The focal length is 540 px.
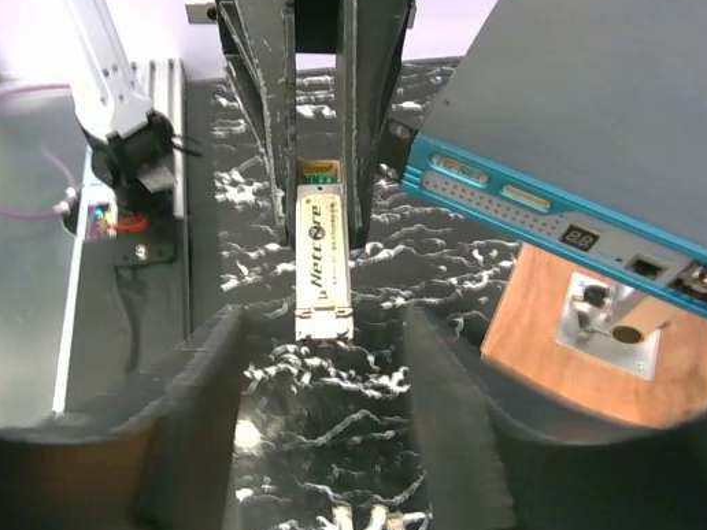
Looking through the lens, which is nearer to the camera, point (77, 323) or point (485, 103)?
point (485, 103)

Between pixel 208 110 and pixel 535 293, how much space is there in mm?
534

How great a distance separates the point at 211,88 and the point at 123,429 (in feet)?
2.764

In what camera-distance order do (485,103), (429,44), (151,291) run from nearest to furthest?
1. (485,103)
2. (151,291)
3. (429,44)

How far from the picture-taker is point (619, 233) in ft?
0.883

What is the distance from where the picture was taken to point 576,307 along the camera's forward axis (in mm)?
594

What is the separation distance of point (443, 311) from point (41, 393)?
16.85 inches

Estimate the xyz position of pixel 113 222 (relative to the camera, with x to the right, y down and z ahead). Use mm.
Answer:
(-295, -52, 643)

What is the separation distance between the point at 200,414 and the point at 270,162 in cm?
7.6

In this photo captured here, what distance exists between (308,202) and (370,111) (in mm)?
29

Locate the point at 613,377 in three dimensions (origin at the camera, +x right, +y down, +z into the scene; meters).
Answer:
(0.264, 0.114, 0.557)

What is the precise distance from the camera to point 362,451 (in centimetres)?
51.3

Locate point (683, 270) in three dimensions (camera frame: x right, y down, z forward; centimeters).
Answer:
(16.3, 0.3, 27.0)

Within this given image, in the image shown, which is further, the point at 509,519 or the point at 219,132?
the point at 219,132

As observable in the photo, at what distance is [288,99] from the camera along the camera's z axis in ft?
0.454

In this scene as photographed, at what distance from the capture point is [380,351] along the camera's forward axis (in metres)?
0.574

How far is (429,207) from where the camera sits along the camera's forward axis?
69.4 cm

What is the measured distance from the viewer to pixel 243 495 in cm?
48.5

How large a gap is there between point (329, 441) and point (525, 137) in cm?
35.0

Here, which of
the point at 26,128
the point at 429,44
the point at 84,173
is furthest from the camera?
the point at 429,44

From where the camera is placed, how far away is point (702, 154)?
0.295 meters

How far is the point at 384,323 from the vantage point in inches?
23.35

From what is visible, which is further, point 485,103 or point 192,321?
point 192,321
